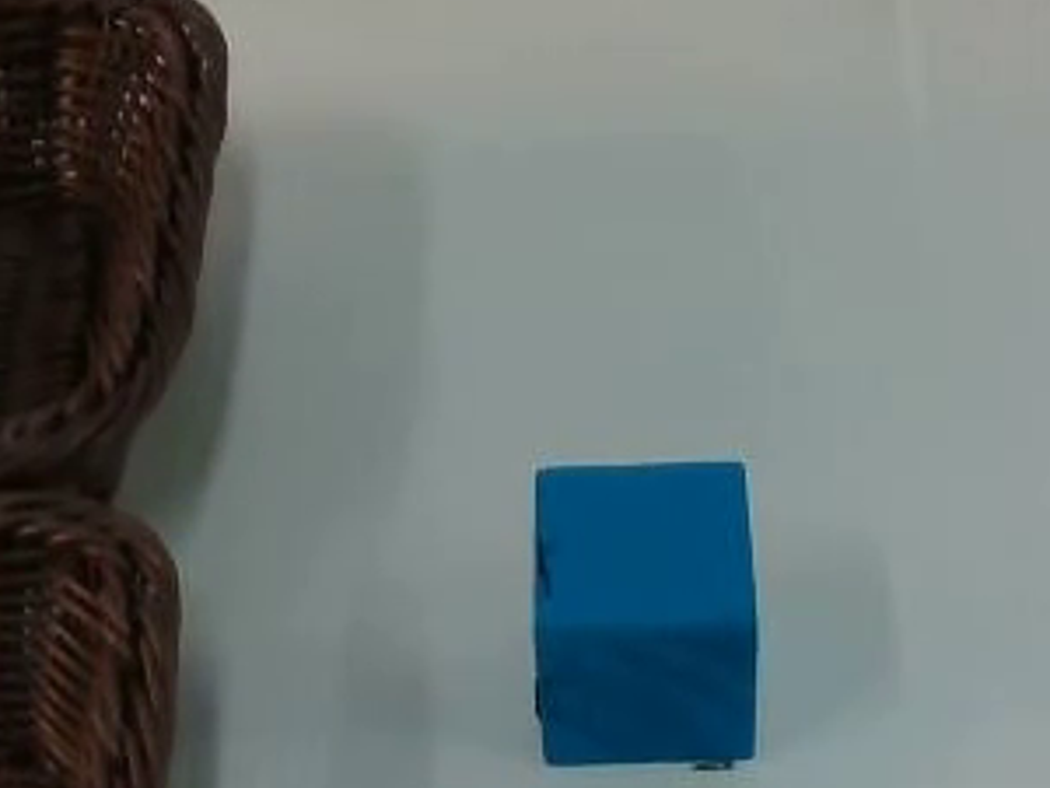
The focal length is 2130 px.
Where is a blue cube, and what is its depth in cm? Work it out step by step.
Position in the image: (645, 611)
Edges: (645, 464), (645, 765)
Apparent span = 765 − 464 = 301 px
True span ≈ 6.8 cm
Distance from the camera = focal length × true span ÷ apparent span = 2130 × 6.8 ÷ 301 = 48.1 cm
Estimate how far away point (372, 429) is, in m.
0.566
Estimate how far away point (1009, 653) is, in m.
0.501
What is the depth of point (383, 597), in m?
0.526
